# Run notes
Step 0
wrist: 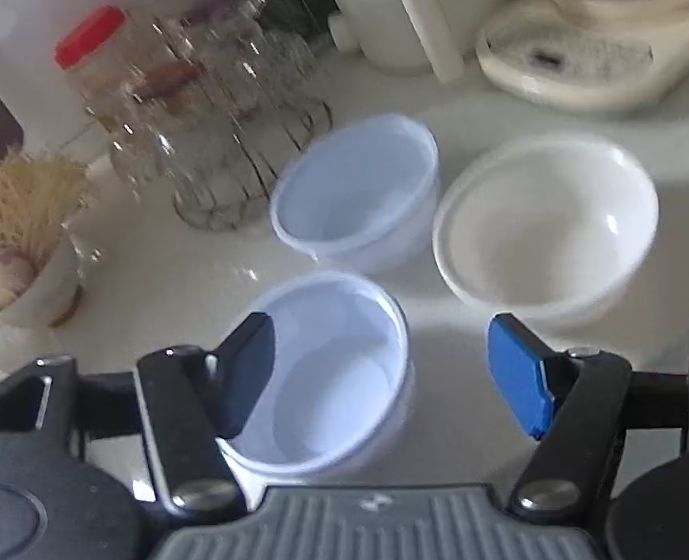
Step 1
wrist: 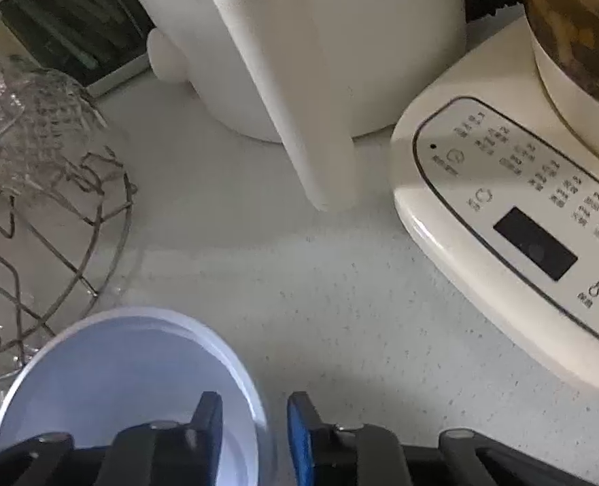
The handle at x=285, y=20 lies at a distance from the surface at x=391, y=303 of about 11.7 cm.
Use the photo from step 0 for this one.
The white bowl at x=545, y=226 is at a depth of 33.1 cm.
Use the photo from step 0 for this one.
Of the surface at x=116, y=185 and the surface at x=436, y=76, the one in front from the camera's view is the surface at x=436, y=76.
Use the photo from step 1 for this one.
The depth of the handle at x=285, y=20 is 13.4 cm.
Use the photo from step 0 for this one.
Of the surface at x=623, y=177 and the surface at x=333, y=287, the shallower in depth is the surface at x=623, y=177.
